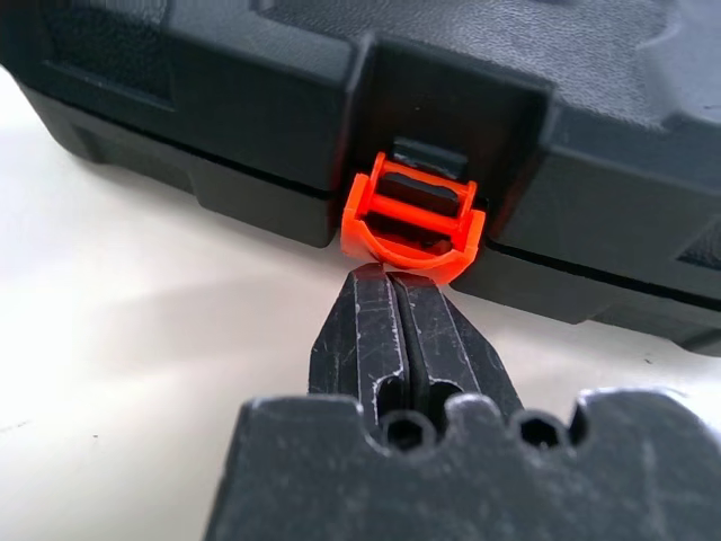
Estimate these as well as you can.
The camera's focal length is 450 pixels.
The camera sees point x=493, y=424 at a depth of 1.9 inches.
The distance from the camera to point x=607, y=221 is 3.4 inches.
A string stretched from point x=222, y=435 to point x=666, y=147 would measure 4.2 inches.
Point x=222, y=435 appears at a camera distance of 4.0 inches.
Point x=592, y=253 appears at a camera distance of 3.7 inches.
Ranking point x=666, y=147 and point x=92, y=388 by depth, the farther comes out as point x=92, y=388.
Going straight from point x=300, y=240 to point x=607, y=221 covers 3.0 inches.
